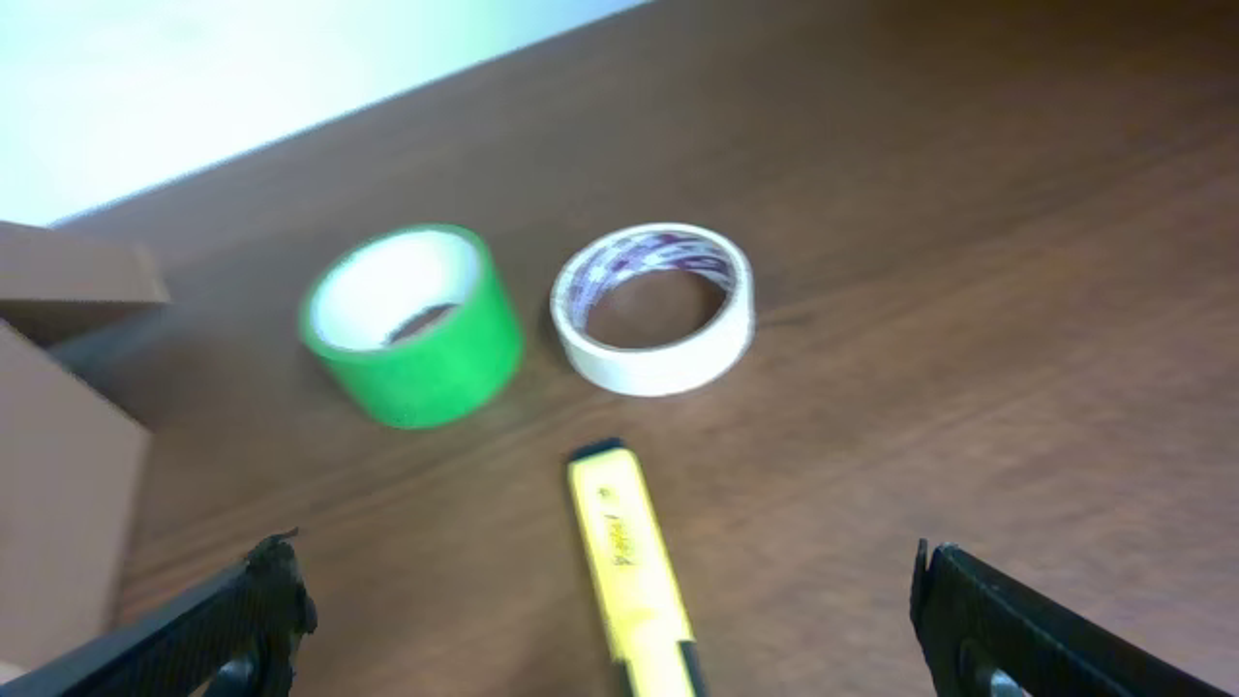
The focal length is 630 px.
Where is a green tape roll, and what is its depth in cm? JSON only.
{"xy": [419, 378], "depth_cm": 26.7}
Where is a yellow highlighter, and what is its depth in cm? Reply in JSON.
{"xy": [651, 641], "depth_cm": 19.4}
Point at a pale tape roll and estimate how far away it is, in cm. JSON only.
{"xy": [668, 368], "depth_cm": 26.6}
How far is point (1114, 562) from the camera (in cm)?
19.7
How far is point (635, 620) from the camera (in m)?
0.200
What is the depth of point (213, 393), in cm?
33.8
